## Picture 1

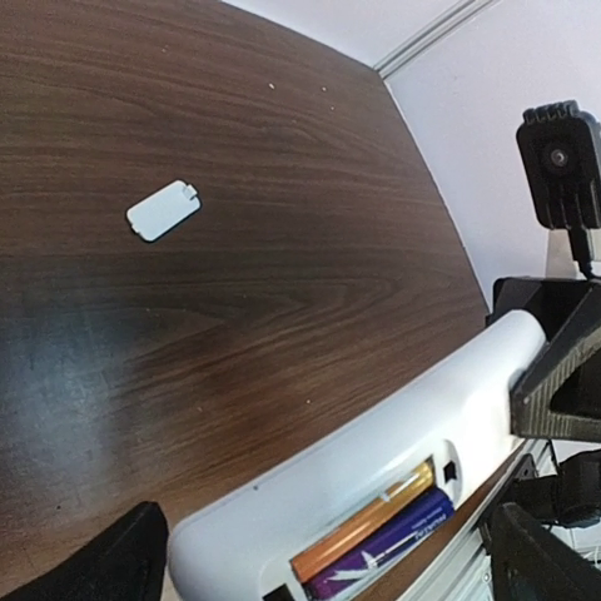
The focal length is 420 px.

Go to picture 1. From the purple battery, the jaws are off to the left as seen in the photo.
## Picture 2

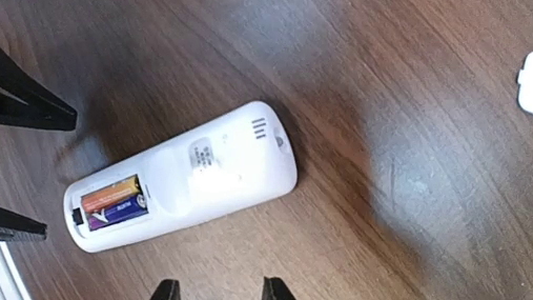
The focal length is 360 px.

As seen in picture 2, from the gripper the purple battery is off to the left.
